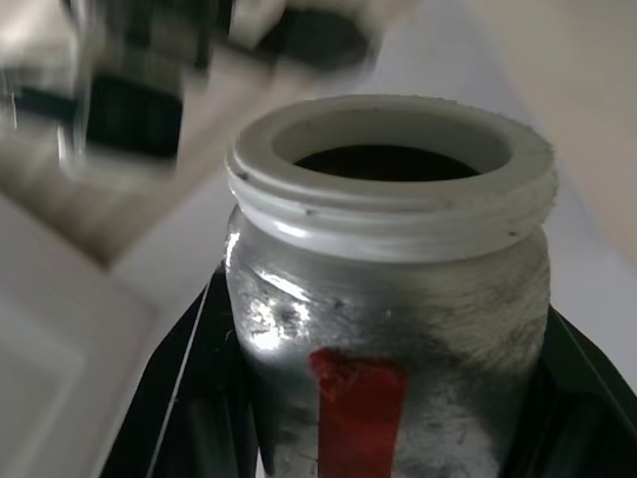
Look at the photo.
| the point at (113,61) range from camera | 7 inches. |
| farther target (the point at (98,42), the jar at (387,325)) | The point at (98,42). |
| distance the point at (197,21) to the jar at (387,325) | 7 inches. |
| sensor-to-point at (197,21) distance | 7 inches. |
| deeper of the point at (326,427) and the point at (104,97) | The point at (104,97). |
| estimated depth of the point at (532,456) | 3 inches. |
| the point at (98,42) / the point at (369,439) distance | 7 inches. |
